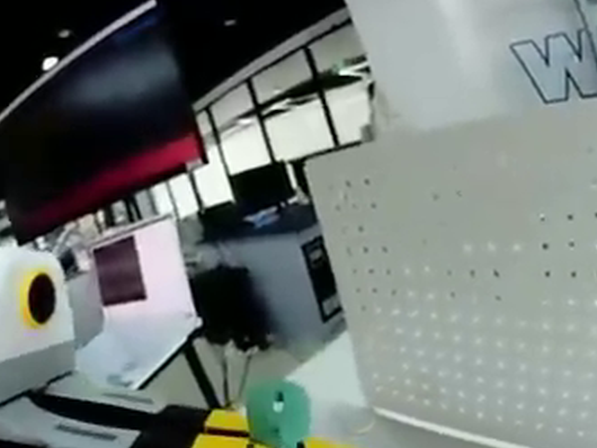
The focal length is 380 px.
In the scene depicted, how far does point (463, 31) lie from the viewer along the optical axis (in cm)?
227.7

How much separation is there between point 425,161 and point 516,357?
218 millimetres

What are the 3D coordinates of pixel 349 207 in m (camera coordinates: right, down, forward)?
(0.058, -0.019, 0.433)

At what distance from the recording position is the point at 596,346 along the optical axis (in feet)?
0.843

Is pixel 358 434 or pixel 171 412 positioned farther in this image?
pixel 358 434

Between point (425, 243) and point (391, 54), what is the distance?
2.631m

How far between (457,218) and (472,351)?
148mm

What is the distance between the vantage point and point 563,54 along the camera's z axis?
1906 mm

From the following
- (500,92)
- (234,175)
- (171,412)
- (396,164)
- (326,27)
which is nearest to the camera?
(171,412)

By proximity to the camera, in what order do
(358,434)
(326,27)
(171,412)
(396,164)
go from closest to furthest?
(171,412), (396,164), (358,434), (326,27)

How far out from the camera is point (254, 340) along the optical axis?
2.821 metres

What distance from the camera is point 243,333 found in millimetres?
2804

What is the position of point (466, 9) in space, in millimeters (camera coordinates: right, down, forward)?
(1229, -1581, 2265)

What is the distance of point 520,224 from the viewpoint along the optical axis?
294mm

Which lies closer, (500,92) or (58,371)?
(58,371)

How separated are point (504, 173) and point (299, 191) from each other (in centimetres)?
345.0

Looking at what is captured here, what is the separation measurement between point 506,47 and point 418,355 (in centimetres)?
261.5

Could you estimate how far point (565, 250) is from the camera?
0.877 feet

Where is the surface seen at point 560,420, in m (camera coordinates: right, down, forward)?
(0.284, 0.196, 0.294)

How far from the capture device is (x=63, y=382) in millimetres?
149

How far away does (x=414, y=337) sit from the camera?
41.9 cm

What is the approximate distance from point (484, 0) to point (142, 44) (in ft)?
8.430

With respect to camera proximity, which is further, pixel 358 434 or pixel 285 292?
pixel 285 292
